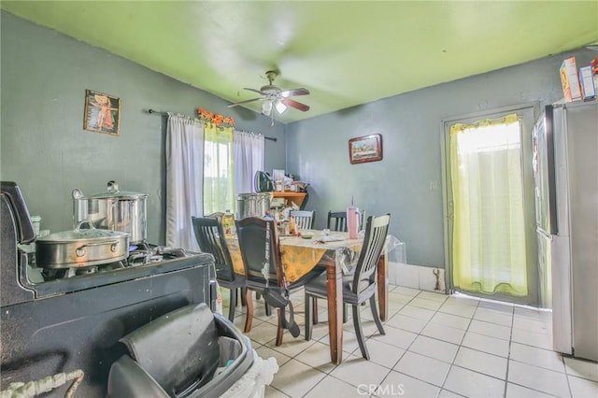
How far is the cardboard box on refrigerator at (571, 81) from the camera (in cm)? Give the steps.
Endpoints: (566, 58), (573, 100)
Actual size ≈ 30.6 cm
Apparent size = √((573 - 566)² + (100 - 58)²) = 43 px
Focal length ≈ 260 px
Depth = focal length × actual size / apparent size = 260 × 30.6 / 43 = 185.0 cm
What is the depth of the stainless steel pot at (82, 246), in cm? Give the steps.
Endpoints: (35, 251), (129, 244)
Actual size ≈ 26.3 cm
Apparent size = √((129 - 35)² + (251 - 244)²) = 94 px
Depth = focal length × actual size / apparent size = 260 × 26.3 / 94 = 72.7 cm
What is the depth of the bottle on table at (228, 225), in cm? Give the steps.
Endpoints: (227, 210), (229, 237)
Actual size ≈ 28.6 cm
Apparent size = √((229 - 227)² + (237 - 210)²) = 27 px
Depth = focal length × actual size / apparent size = 260 × 28.6 / 27 = 275.4 cm
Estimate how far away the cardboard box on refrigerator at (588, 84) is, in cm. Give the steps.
Endpoints: (585, 66), (591, 99)
Actual size ≈ 22.2 cm
Apparent size = √((591 - 585)² + (99 - 66)²) = 34 px
Depth = focal length × actual size / apparent size = 260 × 22.2 / 34 = 169.8 cm
